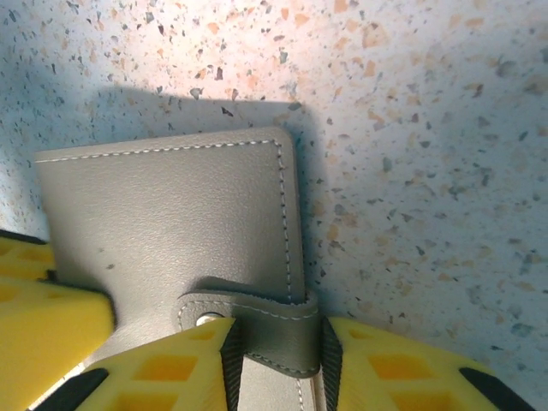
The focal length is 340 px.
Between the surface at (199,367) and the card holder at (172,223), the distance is 1.6 in.
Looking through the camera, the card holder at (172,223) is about 3.7 in away.
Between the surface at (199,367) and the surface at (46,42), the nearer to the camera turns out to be the surface at (199,367).
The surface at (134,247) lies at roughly 3.9 in from the camera.
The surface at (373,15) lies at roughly 2.7 in from the camera.
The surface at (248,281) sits 3.5 in from the camera.
